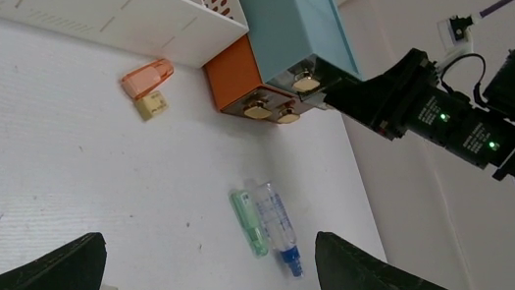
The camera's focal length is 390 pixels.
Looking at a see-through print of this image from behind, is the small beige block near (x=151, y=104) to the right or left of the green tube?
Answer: right
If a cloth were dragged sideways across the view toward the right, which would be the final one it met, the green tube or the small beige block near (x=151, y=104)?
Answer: the green tube
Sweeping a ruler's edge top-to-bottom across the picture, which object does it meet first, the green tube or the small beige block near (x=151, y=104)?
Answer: the small beige block
